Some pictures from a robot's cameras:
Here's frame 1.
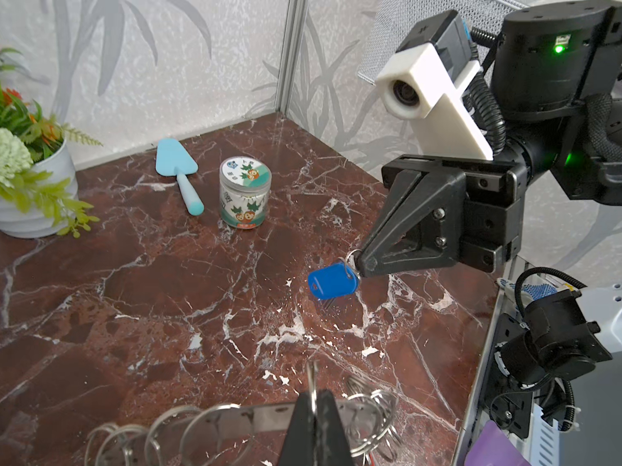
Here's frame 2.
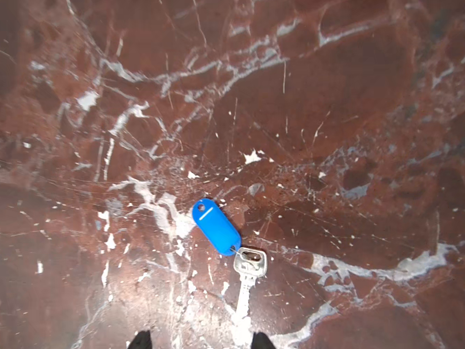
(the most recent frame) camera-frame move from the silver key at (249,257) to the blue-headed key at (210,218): 0.03 metres left, 0.03 metres up and 0.01 metres forward
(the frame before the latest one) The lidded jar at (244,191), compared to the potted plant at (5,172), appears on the right side in the image.
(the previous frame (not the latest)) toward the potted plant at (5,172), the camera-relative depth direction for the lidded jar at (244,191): closer
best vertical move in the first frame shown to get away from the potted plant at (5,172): down
